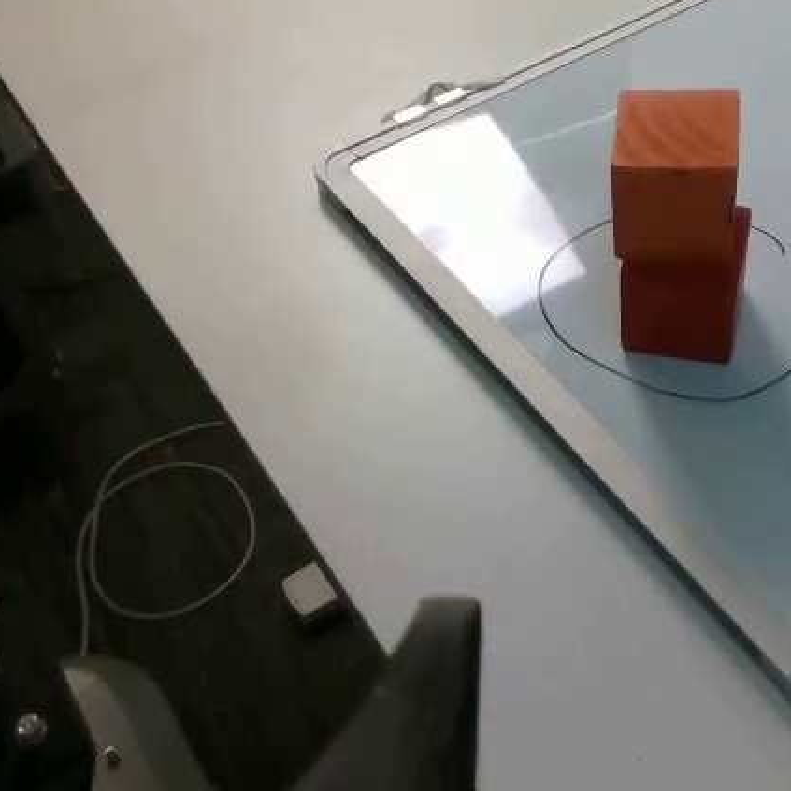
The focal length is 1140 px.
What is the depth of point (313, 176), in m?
0.620
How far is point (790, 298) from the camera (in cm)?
53.0
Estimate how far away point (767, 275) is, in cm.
54.0
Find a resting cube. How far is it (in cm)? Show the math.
Location: (674, 163)
Endpoints: (673, 259), (677, 89)
Size in the image = √((677 - 673)² + (259 - 89)²) = 170 px
Actual size ≈ 6.9 cm
Depth = focal length · actual size / size in the image = 1140 · 6.9 / 170 = 46.3 cm
